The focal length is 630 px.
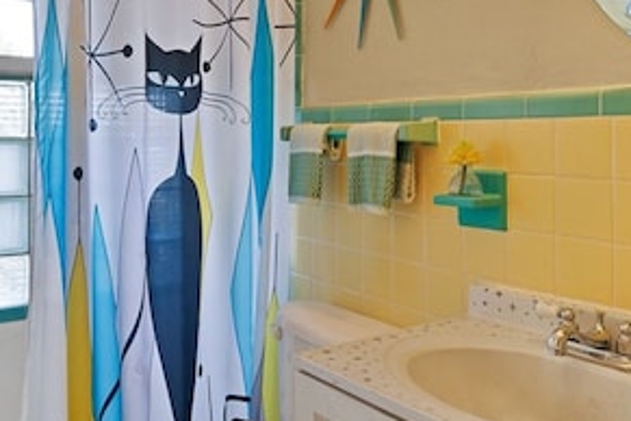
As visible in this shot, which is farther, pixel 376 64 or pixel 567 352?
pixel 376 64

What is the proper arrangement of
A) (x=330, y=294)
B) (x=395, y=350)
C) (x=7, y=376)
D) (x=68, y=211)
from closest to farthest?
(x=395, y=350)
(x=68, y=211)
(x=330, y=294)
(x=7, y=376)

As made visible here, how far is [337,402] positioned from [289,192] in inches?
33.9

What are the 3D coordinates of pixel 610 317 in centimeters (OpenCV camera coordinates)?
(52, 18, 121)

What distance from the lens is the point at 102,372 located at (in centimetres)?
164

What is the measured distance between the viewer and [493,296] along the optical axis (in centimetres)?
141

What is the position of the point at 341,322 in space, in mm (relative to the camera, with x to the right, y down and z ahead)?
(59, 279, 1682)

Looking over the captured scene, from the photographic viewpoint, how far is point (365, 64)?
5.69 ft

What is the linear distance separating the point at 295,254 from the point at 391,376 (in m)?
0.93

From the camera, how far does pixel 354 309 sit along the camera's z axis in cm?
179

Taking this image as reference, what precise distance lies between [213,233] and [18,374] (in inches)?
43.0

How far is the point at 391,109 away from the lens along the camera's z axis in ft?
5.43

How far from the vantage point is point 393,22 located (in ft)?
5.37

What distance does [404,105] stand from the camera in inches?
63.8

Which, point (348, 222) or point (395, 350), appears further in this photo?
point (348, 222)

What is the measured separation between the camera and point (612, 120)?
1.20m

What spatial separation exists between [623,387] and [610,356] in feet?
0.20

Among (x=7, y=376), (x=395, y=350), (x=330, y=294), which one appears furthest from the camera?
(x=7, y=376)

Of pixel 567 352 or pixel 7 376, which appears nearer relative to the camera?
pixel 567 352

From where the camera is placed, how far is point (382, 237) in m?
1.69

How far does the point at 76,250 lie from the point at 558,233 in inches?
43.3

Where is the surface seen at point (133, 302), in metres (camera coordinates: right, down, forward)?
(-0.48, 0.24, 1.66)

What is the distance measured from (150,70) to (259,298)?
29.3 inches
